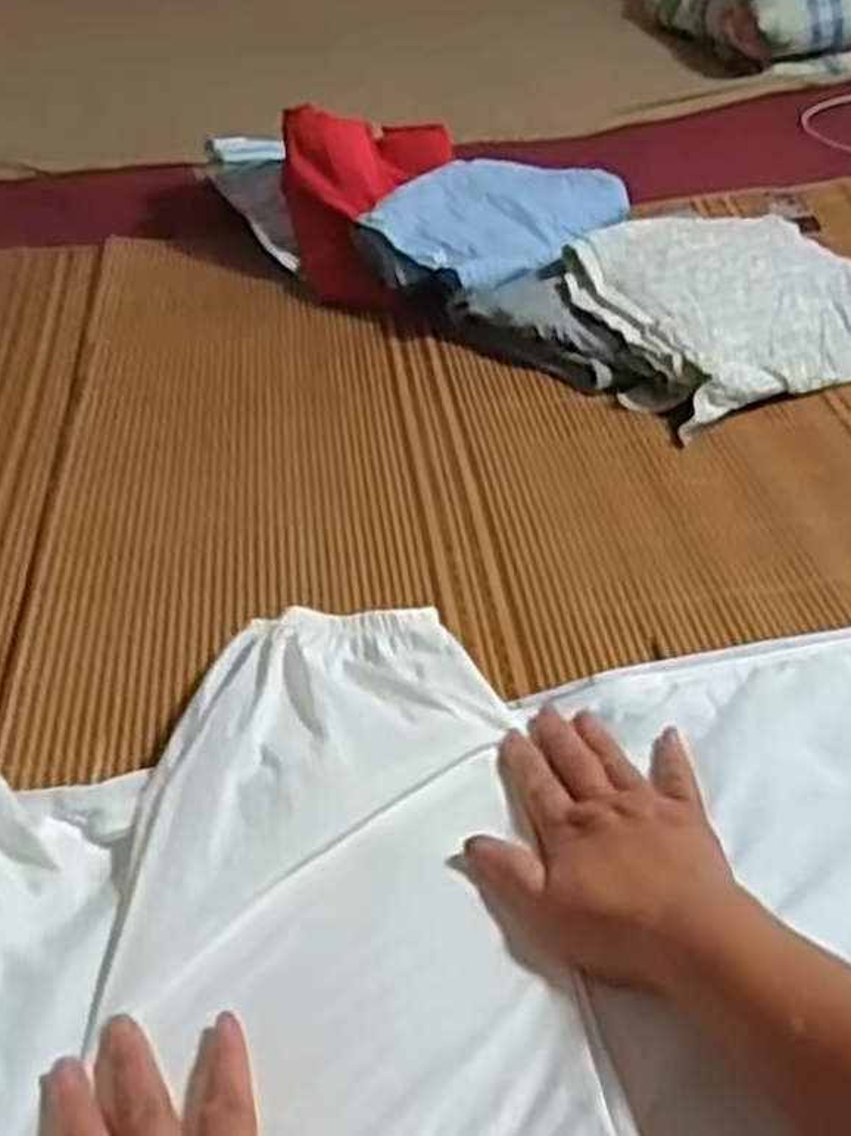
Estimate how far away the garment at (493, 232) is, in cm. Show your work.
Edges: (359, 218), (627, 218)
Real size ~ 25.7 cm
Size in the image = 627 - 359 = 268 px
Focal length ~ 1180 px
Depth = focal length * real size / size in the image = 1180 * 25.7 / 268 = 113.2 cm
